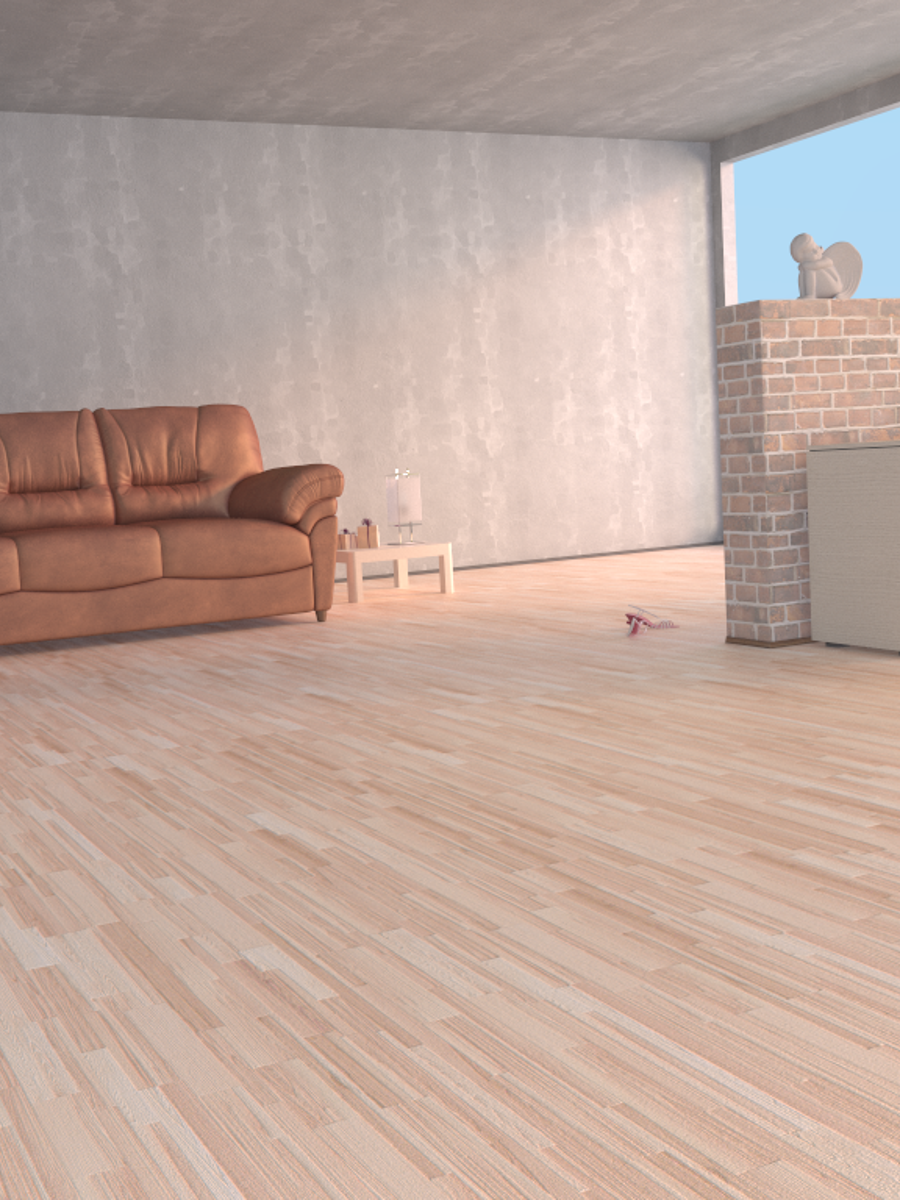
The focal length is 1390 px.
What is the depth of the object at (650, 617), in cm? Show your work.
Endpoints: (627, 623), (677, 624)
Real span ≈ 17.5 cm
Span in the image = √((677 − 627)² + (624 − 623)²) = 50 px
Distance from the camera = focal length × real span ÷ span in the image = 1390 × 17.5 ÷ 50 = 486.5 cm
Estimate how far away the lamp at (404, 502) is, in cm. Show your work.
Endpoints: (407, 473), (410, 541)
Real span ≈ 33.4 cm
Span in the image = √((410 − 407)² + (541 − 473)²) = 68 px
Distance from the camera = focal length × real span ÷ span in the image = 1390 × 33.4 ÷ 68 = 682.7 cm
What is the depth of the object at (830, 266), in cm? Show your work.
Endpoints: (791, 257), (861, 258)
Real span ≈ 22.0 cm
Span in the image = √((861 − 791)² + (258 − 257)²) = 70 px
Distance from the camera = focal length × real span ÷ span in the image = 1390 × 22.0 ÷ 70 = 436.9 cm
